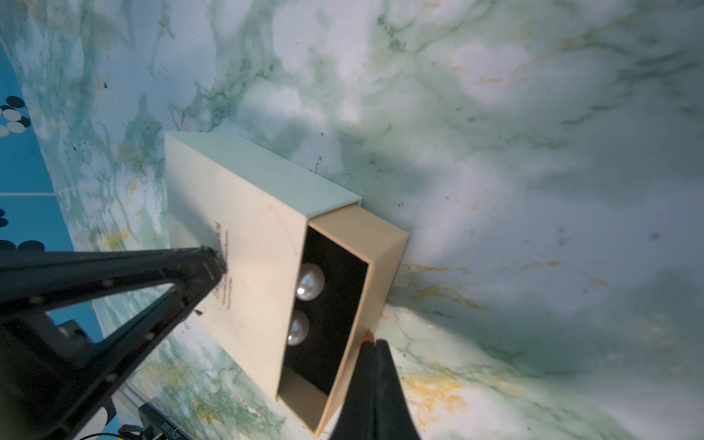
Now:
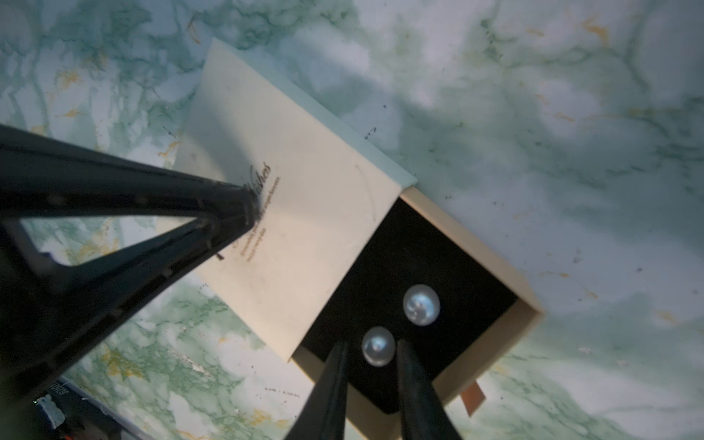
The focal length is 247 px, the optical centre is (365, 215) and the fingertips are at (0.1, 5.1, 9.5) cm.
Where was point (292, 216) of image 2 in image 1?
[244, 262]
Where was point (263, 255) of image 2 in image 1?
[235, 302]
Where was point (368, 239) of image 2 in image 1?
[297, 273]
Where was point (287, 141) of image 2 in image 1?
[224, 198]
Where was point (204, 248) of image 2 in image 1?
[178, 308]
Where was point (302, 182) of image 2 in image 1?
[242, 230]
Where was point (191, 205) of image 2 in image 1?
[155, 275]
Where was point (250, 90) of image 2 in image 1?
[193, 164]
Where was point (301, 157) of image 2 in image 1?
[236, 208]
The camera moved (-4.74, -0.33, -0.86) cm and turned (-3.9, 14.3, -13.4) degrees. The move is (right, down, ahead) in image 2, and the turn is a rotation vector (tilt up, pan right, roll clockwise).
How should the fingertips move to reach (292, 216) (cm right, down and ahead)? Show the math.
Same point in image 1: (244, 262)
Lens distortion: small
Corrected for the turn = (244, 262) rotated by (3.9, -14.3, 13.4) degrees = (149, 209)
Parallax in x = 149 − 292 = -143 px
Pixels from centre = 149 − 365 = -216 px
Depth = (focal length × move right − pixels from centre × move ahead) ÷ parallax = (247 × (-4.74) − (-216) × (-0.86)) ÷ (-143) = (-1170.78 − 185.76) ÷ (-143) = -1356.54 ÷ (-143) = 9.5 cm
Right of the camera = (x − centre x) × depth ÷ focal length = (292 − 365) × 9.5 ÷ 247 = -2.8 cm
Down from the camera = (y − centre y) × depth ÷ focal length = (216 − 215) × 9.5 ÷ 247 = 0.0 cm
Offset = (right, down, depth) − fingertips = (-2.8, 0.0, 9.5) − (0.1, 5.1, 9.5) = (-2.9, -5.1, 0.0) cm
Would closing now pinch that exact spot? no
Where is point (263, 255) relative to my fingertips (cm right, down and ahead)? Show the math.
Same point in image 1: (235, 302)
Lens distortion: small
Corrected for the turn = (235, 302) rotated by (3.9, -14.3, 13.4) degrees = (127, 253)
Parallax in x = 127 − 263 = -136 px
Pixels from centre = 127 − 365 = -238 px
Depth = (focal length × move right − pixels from centre × move ahead) ÷ parallax = (247 × (-4.74) − (-238) × (-0.86)) ÷ (-136) = (-1170.78 − 204.68) ÷ (-136) = -1375.46 ÷ (-136) = 10.1 cm
Right of the camera = (x − centre x) × depth ÷ focal length = (263 − 365) × 10.1 ÷ 247 = -4.2 cm
Down from the camera = (y − centre y) × depth ÷ focal length = (255 − 215) × 10.1 ÷ 247 = 1.6 cm
Offset = (right, down, depth) − fingertips = (-4.2, 1.6, 10.1) − (0.1, 5.1, 9.5) = (-4.3, -3.5, 0.6) cm
Would closing now pinch that exact spot? no
